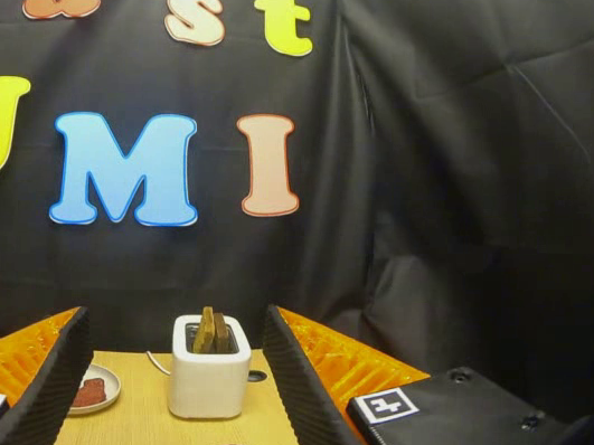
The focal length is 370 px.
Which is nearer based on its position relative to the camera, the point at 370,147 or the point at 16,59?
the point at 16,59

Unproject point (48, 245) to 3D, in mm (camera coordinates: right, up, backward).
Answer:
(-572, -85, -703)

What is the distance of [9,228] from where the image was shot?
651 mm

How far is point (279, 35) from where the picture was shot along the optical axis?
1.003 m

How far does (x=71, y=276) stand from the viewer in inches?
28.78

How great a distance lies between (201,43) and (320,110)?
419 millimetres

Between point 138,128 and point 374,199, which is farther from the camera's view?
point 374,199

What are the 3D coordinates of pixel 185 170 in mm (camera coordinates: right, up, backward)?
(-273, 144, -843)

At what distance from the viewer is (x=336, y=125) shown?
1045 millimetres

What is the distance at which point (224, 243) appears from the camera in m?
0.893

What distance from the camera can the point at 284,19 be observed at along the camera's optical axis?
1.017 m

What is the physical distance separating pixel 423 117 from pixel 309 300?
0.632 meters

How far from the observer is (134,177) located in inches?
30.94

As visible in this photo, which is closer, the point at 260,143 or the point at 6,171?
the point at 6,171

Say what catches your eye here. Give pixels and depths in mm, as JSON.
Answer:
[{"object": "white toaster", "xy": [210, 380], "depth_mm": 486}]

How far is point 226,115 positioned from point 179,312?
595 mm

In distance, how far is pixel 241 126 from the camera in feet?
3.015

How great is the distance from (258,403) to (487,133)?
2.570 ft
